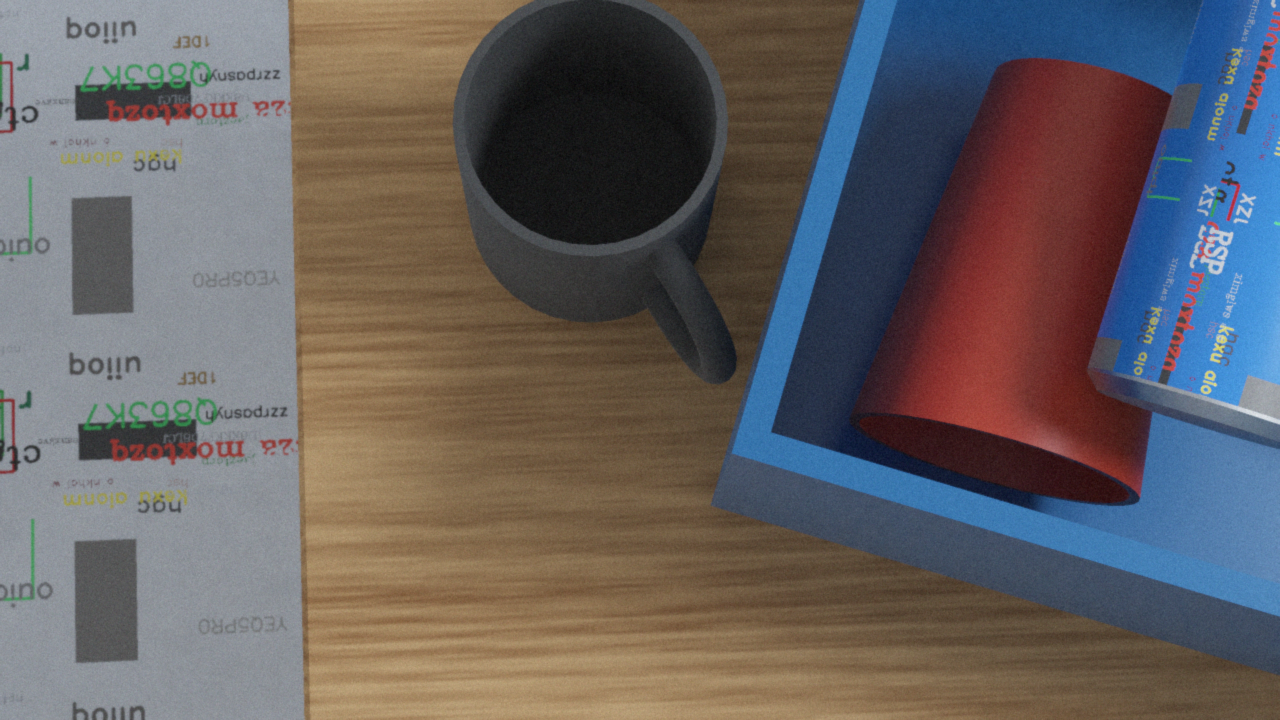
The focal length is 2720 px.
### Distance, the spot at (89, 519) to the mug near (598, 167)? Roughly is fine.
distance from the spot at (89, 519) to the mug near (598, 167) is roughly 78cm

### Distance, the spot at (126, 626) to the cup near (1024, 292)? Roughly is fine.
distance from the spot at (126, 626) to the cup near (1024, 292) is roughly 89cm

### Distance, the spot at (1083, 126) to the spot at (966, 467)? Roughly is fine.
distance from the spot at (1083, 126) to the spot at (966, 467) is roughly 11cm

